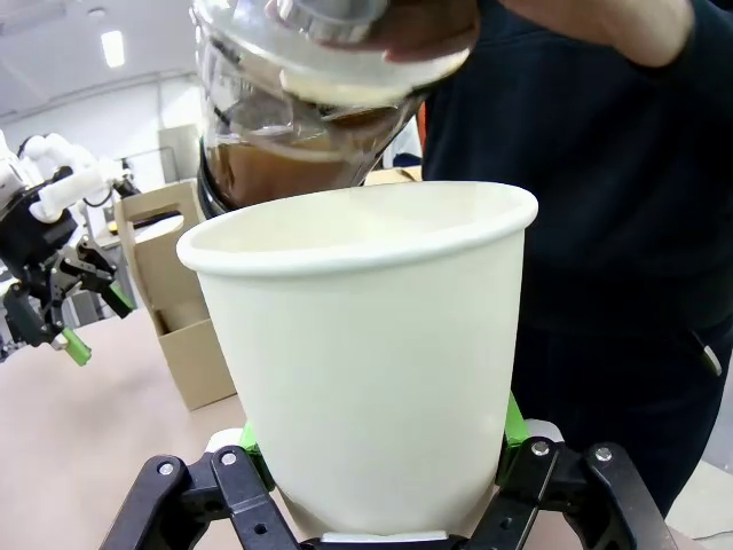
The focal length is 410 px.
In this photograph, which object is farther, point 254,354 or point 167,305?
point 167,305

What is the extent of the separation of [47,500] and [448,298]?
42.0 centimetres

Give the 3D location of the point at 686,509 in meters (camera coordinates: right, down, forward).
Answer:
(0.971, 0.687, 0.853)

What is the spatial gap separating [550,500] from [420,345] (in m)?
0.060

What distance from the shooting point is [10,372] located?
0.520m

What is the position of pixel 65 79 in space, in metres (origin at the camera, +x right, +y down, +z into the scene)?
(-3.610, -2.436, 3.619)

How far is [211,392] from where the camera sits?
0.411m

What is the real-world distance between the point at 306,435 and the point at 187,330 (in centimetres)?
34.6

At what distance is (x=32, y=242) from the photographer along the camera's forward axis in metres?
0.306

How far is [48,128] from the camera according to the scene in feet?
14.369

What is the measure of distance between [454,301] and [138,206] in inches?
17.31

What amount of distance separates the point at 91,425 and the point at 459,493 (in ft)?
1.509

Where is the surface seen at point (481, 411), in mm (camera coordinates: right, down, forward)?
(24, 27, 81)

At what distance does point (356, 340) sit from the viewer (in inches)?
2.59

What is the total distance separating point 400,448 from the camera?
76 mm

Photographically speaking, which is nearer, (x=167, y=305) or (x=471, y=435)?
(x=471, y=435)

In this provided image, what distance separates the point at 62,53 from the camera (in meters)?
2.792

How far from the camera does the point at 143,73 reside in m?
4.730

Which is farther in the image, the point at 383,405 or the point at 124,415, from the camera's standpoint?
the point at 124,415

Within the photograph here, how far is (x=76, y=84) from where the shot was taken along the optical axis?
4.014m

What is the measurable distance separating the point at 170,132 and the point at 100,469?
241.92 inches

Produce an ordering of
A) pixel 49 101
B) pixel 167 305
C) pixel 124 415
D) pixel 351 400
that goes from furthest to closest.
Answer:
pixel 49 101 > pixel 167 305 > pixel 124 415 > pixel 351 400

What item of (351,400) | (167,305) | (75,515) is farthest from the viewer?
(167,305)
